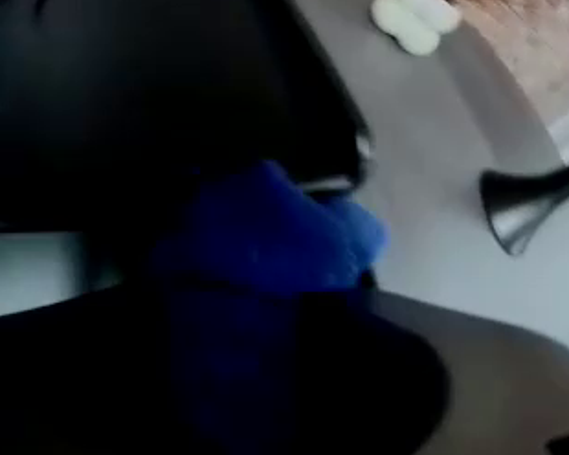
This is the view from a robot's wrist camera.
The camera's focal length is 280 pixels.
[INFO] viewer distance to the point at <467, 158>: 281 mm
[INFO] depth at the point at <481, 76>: 400 mm
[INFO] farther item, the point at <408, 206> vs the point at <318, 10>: the point at <318, 10>
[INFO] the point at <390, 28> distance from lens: 281 mm
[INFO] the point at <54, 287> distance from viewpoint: 109 mm
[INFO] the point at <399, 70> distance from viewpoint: 279 mm
